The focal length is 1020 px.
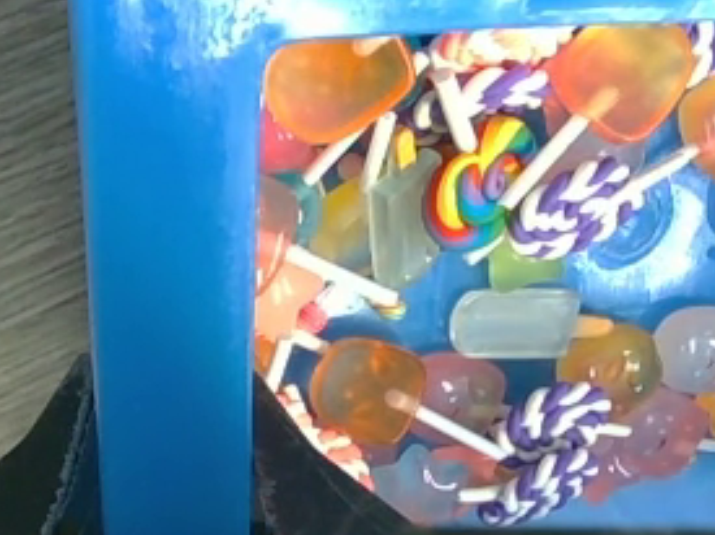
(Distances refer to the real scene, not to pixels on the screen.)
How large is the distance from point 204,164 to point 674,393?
0.623ft

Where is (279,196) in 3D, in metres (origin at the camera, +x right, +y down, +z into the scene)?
(-0.014, -0.013, 0.184)

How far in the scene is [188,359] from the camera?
8.5 centimetres

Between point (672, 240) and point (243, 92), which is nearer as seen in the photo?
point (243, 92)

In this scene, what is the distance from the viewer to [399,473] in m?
0.221

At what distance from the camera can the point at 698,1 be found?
0.094m

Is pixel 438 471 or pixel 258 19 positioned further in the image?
pixel 438 471

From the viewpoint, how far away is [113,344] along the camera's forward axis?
0.082 metres

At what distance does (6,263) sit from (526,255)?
0.104 metres

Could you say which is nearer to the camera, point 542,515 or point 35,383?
point 35,383

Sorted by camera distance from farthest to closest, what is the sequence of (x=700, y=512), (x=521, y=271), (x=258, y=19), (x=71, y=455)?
(x=700, y=512) → (x=521, y=271) → (x=71, y=455) → (x=258, y=19)

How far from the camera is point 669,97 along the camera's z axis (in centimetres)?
21.3

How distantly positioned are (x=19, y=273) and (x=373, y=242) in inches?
2.62

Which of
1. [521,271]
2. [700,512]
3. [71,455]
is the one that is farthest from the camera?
[700,512]

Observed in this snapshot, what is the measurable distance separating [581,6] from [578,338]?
5.80 inches

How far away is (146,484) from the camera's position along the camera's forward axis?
0.088 meters

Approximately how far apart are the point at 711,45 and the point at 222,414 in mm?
158

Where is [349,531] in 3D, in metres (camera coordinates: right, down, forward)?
(-0.001, 0.021, 0.084)

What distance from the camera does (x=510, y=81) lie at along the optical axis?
196mm

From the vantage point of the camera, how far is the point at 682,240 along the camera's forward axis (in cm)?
23.1

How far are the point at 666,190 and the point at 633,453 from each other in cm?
6.2

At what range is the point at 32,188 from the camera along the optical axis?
0.176m

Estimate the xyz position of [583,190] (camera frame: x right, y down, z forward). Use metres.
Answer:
(0.044, -0.015, 0.213)
